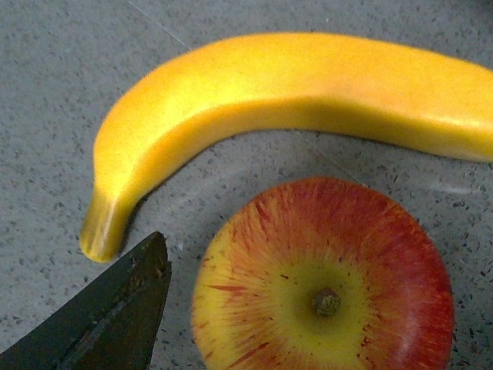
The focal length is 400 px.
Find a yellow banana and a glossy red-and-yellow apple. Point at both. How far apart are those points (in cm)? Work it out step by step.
Yellow banana: at (399, 94), depth: about 14.8 cm
Glossy red-and-yellow apple: at (323, 286), depth: about 9.2 cm
Gap across the image: about 6.2 cm
Depth gap = 14.8 - 9.2 = 5.6 cm
Total distance = sqrt(gap across the image^2 + depth gap^2) = sqrt(6.2^2 + 5.6^2) = 8.4 cm
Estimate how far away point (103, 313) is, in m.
0.07
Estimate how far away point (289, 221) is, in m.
0.10
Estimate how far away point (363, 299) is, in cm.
9.0
